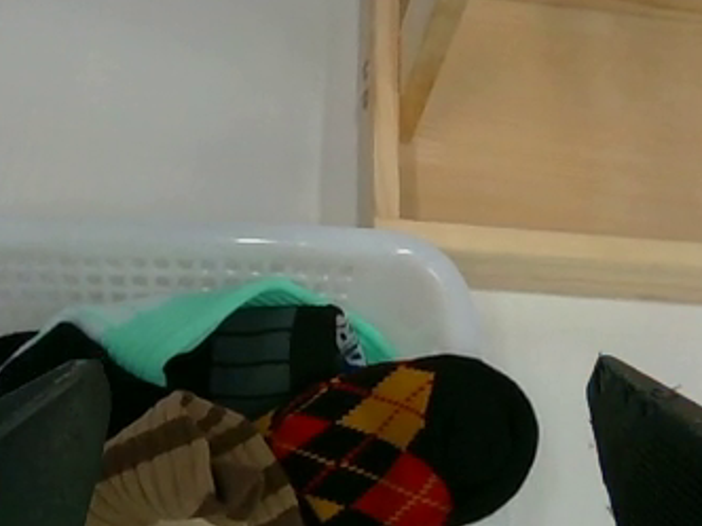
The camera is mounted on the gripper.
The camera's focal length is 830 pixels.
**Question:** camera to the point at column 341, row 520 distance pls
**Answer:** about 0.340 meters

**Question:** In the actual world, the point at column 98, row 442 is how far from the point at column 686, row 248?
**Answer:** about 0.392 meters

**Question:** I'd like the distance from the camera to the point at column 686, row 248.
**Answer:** about 0.459 meters

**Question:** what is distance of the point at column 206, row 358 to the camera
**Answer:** about 0.366 meters

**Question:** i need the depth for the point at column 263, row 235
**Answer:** about 0.362 meters

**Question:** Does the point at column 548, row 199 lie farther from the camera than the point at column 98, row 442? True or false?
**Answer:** true

